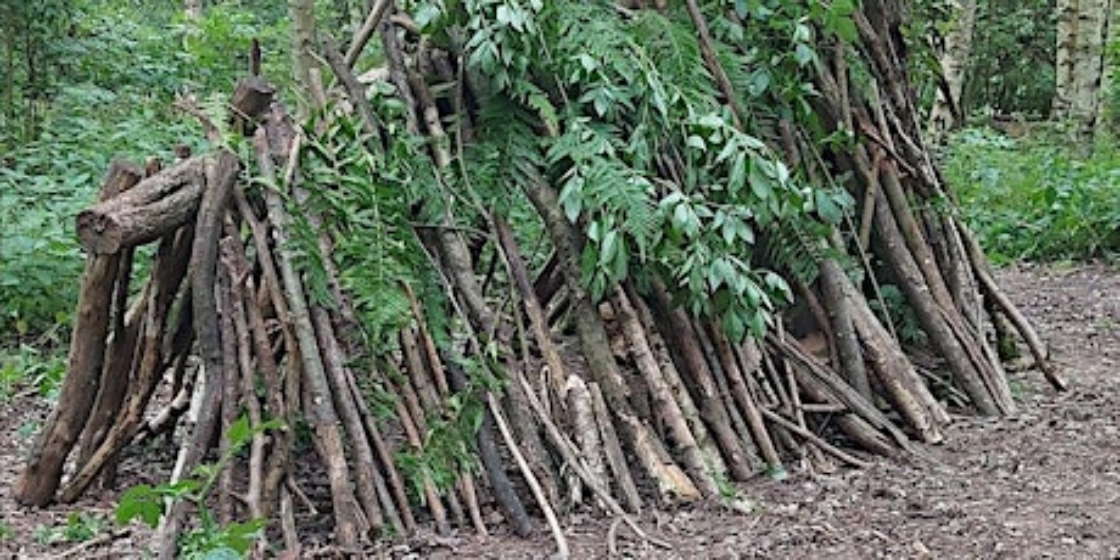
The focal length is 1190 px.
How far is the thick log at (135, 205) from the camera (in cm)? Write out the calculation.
Edges: (80, 244), (205, 179)
Real size ≈ 36.5 cm
Apparent size = √((205 − 80)² + (244 − 179)²) = 141 px
Distance = focal length × real size ÷ apparent size = 1190 × 36.5 ÷ 141 = 308.0 cm
